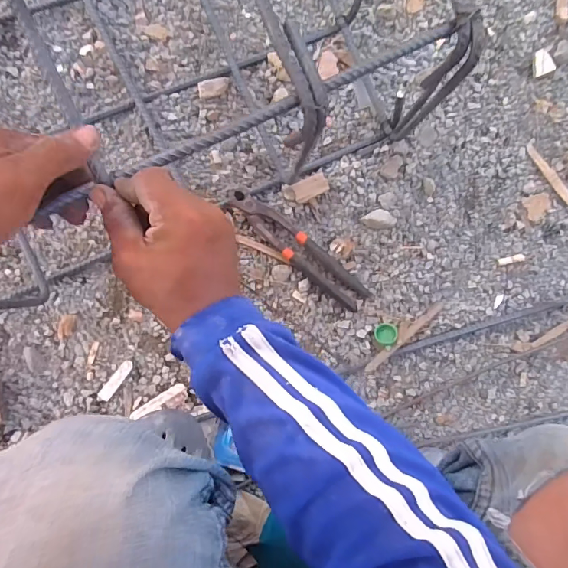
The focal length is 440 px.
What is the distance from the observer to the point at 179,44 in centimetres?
60.3

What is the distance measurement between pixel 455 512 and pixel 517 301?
442mm

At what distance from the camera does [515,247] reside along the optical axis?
0.609 m

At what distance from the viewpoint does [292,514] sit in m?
0.265

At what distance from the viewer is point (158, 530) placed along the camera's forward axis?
0.723ft

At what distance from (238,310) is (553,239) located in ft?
1.724

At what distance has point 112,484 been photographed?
0.215 meters

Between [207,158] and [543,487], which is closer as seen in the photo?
[543,487]

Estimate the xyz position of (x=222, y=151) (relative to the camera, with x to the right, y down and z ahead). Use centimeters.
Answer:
(-8.1, -17.8, 60.3)

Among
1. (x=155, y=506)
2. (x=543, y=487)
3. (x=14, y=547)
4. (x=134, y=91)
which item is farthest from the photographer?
(x=134, y=91)

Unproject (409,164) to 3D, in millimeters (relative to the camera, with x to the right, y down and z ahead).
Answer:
(176, -166, 603)

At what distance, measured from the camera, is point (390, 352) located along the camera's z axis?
1.928 feet

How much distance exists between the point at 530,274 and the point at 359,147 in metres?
0.307

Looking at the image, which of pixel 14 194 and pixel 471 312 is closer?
pixel 14 194

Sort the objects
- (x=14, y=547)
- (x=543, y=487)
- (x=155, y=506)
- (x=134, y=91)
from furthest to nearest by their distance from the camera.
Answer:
1. (x=134, y=91)
2. (x=543, y=487)
3. (x=155, y=506)
4. (x=14, y=547)

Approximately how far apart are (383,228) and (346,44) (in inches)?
10.12

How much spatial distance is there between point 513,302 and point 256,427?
48.1cm

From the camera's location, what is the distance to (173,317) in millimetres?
300

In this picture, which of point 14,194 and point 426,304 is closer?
point 14,194

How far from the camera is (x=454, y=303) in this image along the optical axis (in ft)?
1.983

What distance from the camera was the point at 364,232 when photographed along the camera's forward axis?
604mm

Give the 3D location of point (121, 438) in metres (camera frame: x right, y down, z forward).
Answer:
(-0.089, 0.085, 0.251)

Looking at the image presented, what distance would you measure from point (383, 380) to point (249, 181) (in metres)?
0.328
